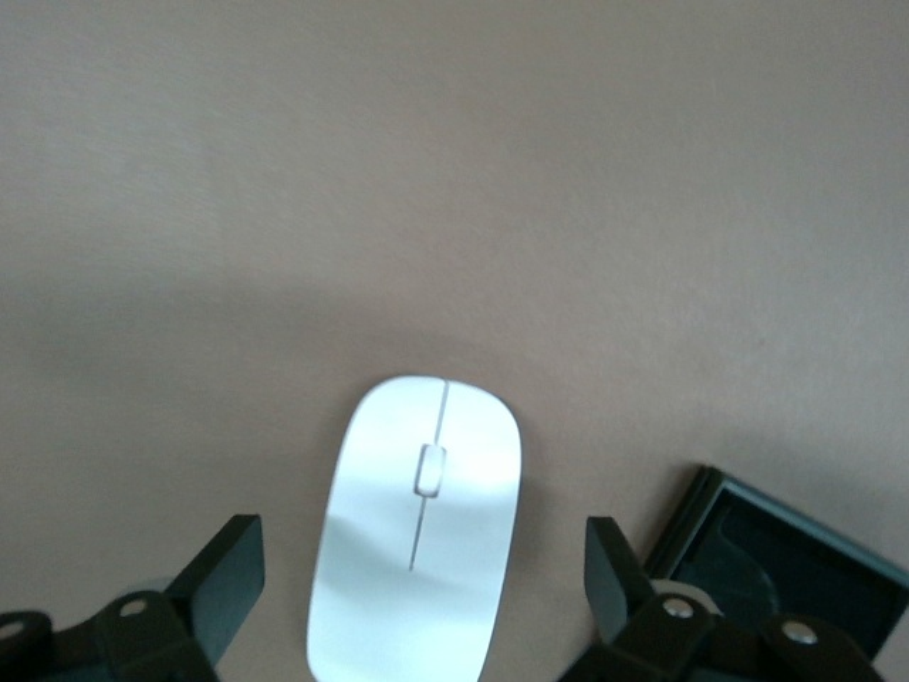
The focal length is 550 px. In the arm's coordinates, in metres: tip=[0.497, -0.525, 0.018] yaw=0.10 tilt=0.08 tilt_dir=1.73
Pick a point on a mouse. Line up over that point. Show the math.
Mouse: at (412, 561)
Going straight down, the gripper lands at: (424, 555)
Offset right in the picture: about -0.003 m
Offset up in the picture: about -0.001 m
Picture right, in the arm's axes = (cos(yaw), sin(yaw)) = (cos(0.10), sin(0.10)) = (0.995, 0.100)
Picture up, in the arm's axes = (-sin(yaw), cos(yaw)) = (-0.100, 0.995)
Move = offset right * picture right + offset up * picture up = -0.003 * (0.995, 0.100) + (-0.001) * (-0.100, 0.995) = (-0.003, -0.001) m
Target = tip + move = (0.497, -0.525) + (-0.003, -0.001) = (0.494, -0.526) m
Distance to move = sqrt((-0.003)^2 + (-0.001)^2) = 0.003 m
Lined up already (within 0.02 m)? 0.003 < 0.02, so yes
